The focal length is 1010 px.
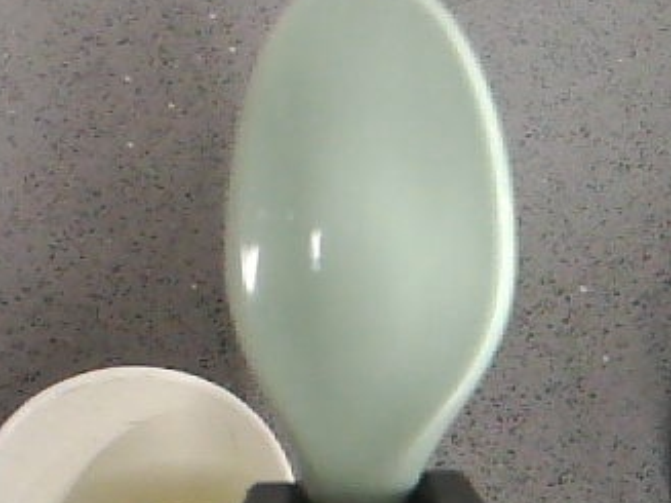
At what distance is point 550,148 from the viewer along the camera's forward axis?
474mm

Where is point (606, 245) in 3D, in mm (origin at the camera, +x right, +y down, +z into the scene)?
(121, -3, 452)

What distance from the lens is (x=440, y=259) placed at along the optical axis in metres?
0.12

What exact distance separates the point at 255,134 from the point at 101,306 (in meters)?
0.32

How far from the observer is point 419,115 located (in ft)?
0.40

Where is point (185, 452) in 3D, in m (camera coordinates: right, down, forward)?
(-0.049, 0.067, 0.335)

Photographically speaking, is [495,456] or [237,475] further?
[495,456]

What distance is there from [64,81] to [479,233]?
0.39 meters

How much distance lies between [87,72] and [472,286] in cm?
39.4

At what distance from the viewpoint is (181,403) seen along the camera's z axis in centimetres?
30.1

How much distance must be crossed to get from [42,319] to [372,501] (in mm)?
337

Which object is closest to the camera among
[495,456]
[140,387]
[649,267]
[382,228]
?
[382,228]

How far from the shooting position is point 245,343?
12.4cm

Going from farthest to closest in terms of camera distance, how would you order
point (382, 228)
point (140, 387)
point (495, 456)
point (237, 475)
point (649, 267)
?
point (649, 267), point (495, 456), point (237, 475), point (140, 387), point (382, 228)

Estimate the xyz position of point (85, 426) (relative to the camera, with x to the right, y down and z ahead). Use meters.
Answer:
(-0.074, 0.052, 0.300)

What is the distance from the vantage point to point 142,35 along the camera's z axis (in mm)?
491

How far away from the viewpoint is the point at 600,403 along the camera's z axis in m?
0.42

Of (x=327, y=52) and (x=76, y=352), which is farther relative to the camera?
(x=76, y=352)

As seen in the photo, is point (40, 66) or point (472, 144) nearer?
point (472, 144)

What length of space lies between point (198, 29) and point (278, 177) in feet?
1.27

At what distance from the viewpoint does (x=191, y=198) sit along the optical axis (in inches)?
17.84

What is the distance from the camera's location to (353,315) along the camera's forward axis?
11.7 centimetres
